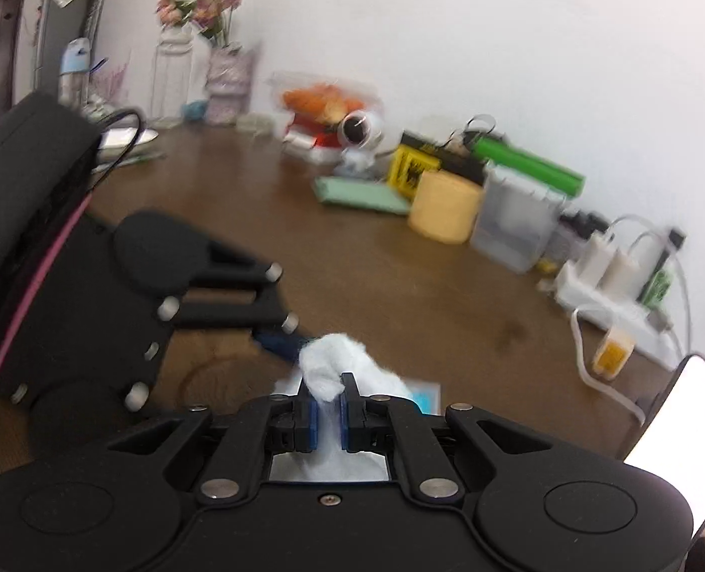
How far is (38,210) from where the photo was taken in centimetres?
6.7

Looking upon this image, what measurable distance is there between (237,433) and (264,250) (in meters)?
0.325

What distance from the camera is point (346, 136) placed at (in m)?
0.705

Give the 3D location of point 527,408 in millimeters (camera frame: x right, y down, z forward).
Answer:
(141, 97, 263)

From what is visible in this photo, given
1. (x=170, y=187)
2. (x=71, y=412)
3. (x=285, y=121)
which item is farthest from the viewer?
(x=285, y=121)

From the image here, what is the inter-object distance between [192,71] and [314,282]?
1.131 m

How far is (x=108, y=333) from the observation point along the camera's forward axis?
0.119 m

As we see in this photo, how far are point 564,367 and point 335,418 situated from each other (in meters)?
0.304

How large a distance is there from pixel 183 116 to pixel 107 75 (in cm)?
156.7

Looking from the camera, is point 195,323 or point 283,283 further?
point 283,283

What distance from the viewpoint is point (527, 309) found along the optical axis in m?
0.409

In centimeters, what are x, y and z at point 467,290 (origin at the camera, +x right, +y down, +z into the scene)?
(13.1, 0.4, 41.3)

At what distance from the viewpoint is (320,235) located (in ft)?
1.465

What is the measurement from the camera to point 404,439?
75 millimetres

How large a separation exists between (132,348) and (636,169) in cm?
71.4

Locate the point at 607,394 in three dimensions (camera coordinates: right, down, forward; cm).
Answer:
(25.7, 10.6, 29.7)

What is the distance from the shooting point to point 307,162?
2.474 feet

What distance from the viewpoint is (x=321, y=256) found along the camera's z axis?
40.1cm

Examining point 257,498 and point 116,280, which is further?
point 116,280

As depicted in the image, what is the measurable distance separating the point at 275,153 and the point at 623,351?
2.433 ft

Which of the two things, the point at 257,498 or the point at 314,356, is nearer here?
the point at 257,498

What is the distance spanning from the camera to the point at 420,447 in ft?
0.232

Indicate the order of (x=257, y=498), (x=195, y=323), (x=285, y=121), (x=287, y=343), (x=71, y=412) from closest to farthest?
(x=257, y=498) → (x=71, y=412) → (x=195, y=323) → (x=287, y=343) → (x=285, y=121)
